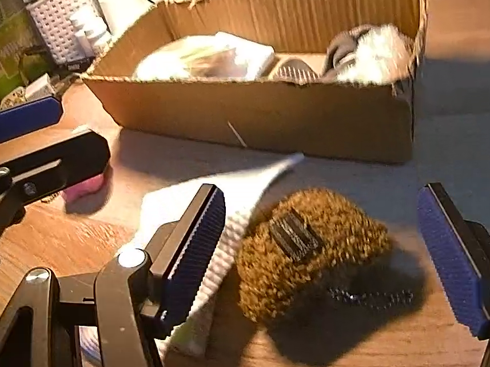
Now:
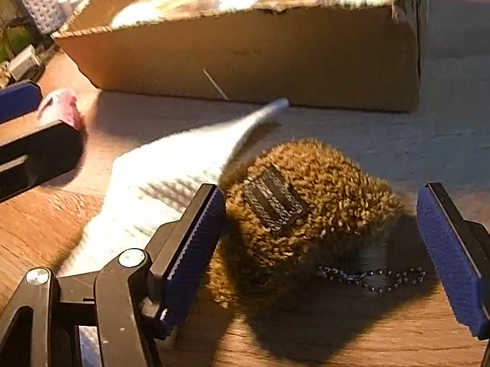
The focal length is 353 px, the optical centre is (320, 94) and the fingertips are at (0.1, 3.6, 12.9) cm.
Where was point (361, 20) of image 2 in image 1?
[367, 96]
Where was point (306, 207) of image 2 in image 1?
[320, 242]
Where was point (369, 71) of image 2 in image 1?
[372, 133]
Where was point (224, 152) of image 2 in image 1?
[252, 198]
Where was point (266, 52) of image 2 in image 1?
[287, 114]
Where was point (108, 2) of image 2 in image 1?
[131, 45]
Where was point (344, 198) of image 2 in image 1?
[350, 235]
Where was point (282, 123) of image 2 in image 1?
[298, 171]
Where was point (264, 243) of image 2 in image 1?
[287, 269]
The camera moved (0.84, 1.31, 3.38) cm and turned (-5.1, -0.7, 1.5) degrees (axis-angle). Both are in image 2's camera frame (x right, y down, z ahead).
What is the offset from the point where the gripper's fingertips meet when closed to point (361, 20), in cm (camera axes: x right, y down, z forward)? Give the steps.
Same point in image 1: (367, 96)
Lens distortion: small
With the camera's turn undone = (367, 96) rotated by (5.1, 0.7, -1.5) degrees = (371, 63)
Parallax in y = 63 − 20 = 43 px
Pixels from centre = 63 − 94 = -31 px
Depth = (focal length × move down − pixels from centre × move ahead) / parallax = (353 × 1.31 − (-31) × 3.38) / 43 = (462.43 − (-104.78)) / 43 = 567.21 / 43 = 13.2 cm
Right of the camera = (x − centre x) × depth / focal length = (361 − 320) × 13.2 / 353 = 1.5 cm
Down from the camera = (y − centre y) × depth / focal length = (20 − 94) × 13.2 / 353 = -2.8 cm
From the fingertips = (right, down, depth) − fingertips = (1.5, -2.8, 13.2) − (0.1, 3.6, 12.9) = (1.4, -6.4, 0.3) cm
Between the fingers? no
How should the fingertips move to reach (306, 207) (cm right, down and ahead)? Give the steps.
Same point in image 1: (320, 242)
Lens distortion: small
With the camera's turn undone = (320, 242) rotated by (5.1, 0.7, -1.5) degrees = (328, 206)
Parallax in x = 328 − 306 = 22 px
Pixels from centre = 328 − 320 = 8 px
Depth = (focal length × move right − pixels from centre × move ahead) / parallax = (353 × 0.84 − 8 × 3.38) / 22 = (296.52 − 27.04) / 22 = 269.48 / 22 = 12.2 cm
Right of the camera ≈ -0.5 cm
Down from the camera ≈ 4.1 cm
From the fingertips = (right, down, depth) − fingertips = (-0.5, 4.1, 12.2) − (0.1, 3.6, 12.9) = (-0.6, 0.5, -0.7) cm
Between the fingers? yes
